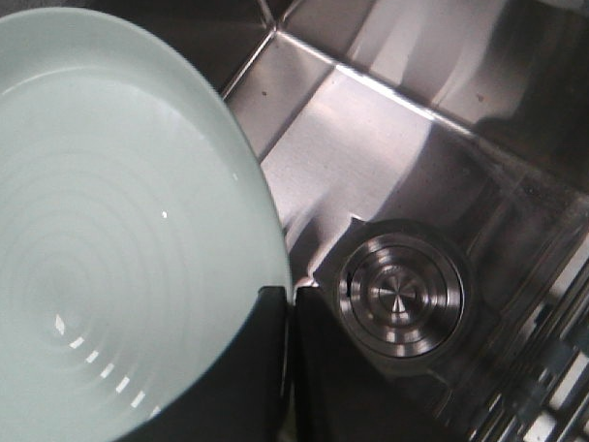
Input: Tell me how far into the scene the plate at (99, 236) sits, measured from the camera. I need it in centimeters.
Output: That's 16.8 cm.
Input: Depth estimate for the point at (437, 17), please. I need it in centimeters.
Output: 37.1 cm or so.
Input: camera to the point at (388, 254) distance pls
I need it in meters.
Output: It's roughly 0.463 m from the lens.
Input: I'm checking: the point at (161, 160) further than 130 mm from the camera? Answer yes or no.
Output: yes
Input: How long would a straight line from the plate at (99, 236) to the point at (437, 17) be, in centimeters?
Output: I get 31.6 cm.
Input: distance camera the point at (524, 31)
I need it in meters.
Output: Close to 0.324 m.
